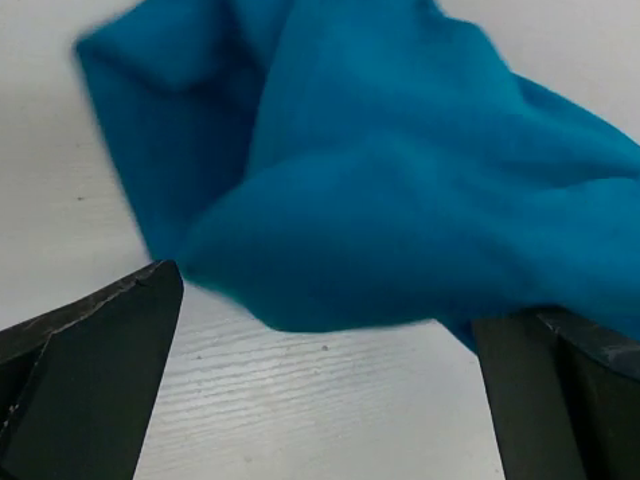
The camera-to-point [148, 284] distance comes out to 0.129 m.
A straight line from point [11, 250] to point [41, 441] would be 0.216 m long.
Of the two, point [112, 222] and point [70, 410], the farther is point [112, 222].
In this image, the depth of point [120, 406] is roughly 0.115 m.
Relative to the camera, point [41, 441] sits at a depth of 0.087 m.
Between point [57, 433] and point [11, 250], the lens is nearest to point [57, 433].
